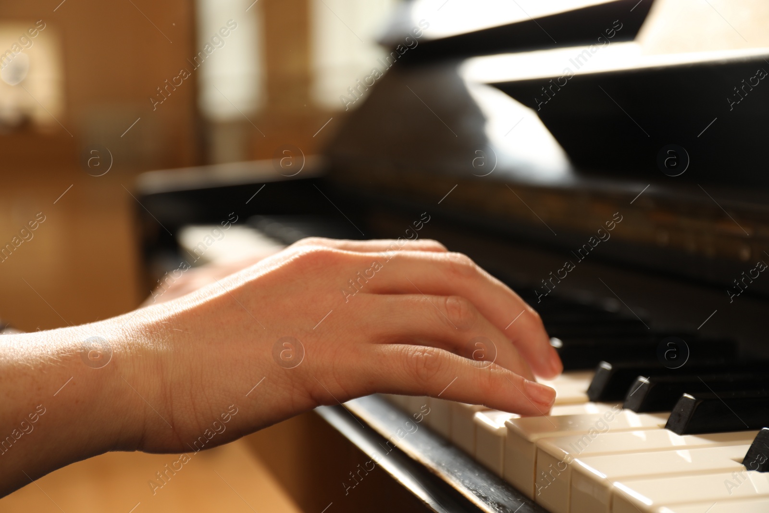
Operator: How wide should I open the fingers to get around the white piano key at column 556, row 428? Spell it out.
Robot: Three centimetres.
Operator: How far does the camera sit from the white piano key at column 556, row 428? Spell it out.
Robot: Thirty-six centimetres.
